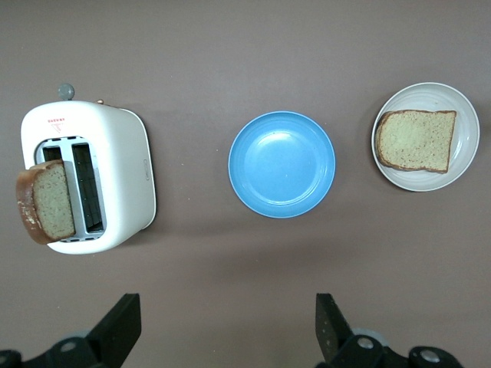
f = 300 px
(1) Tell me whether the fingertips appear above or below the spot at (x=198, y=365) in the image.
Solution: In the image, the fingertips are above the spot at (x=198, y=365).
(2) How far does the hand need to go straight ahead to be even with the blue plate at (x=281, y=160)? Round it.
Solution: Close to 41 centimeters.
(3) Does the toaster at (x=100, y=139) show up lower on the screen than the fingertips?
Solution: No.
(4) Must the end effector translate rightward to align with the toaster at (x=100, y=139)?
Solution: No
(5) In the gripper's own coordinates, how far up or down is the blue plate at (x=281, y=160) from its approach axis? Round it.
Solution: It's 8 centimeters up in the gripper's frame.
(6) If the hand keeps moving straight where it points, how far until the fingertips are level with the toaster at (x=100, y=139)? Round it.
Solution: Around 26 centimeters forward.
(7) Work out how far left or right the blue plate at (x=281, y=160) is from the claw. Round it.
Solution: Maybe 7 centimeters to the right.
